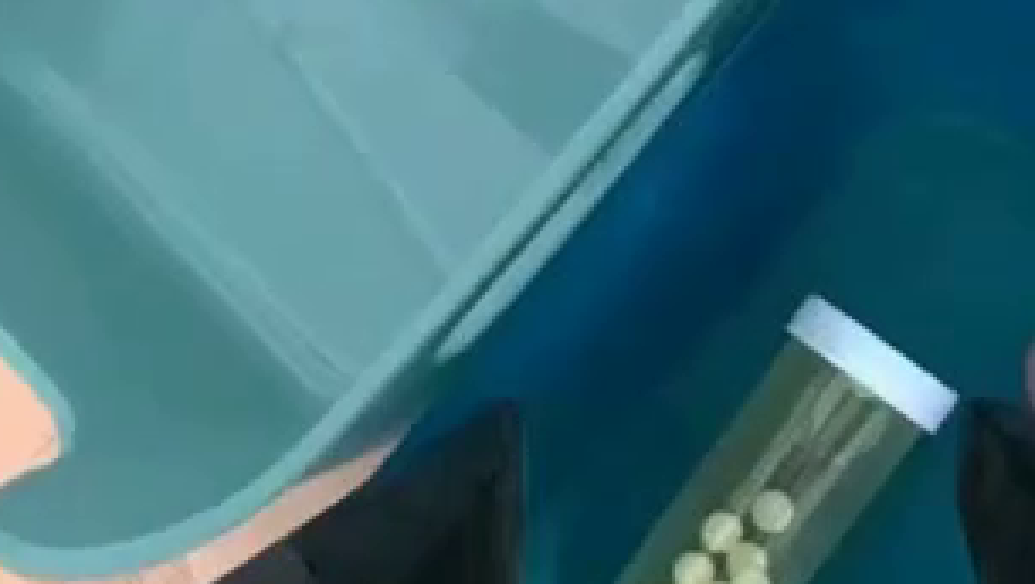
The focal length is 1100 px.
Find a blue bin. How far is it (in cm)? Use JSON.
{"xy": [992, 96], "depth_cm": 17.1}
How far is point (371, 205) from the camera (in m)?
0.198
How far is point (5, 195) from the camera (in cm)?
18.5
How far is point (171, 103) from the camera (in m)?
0.209
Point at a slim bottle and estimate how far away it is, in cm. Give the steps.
Pixel: (843, 405)
Endpoints: (696, 471), (820, 562)
Span in the image = sqrt((820 - 696)**2 + (562 - 471)**2) = 154 px
Real span ~ 2.3 cm
Depth = focal length * real span / span in the image = 1100 * 2.3 / 154 = 16.4 cm
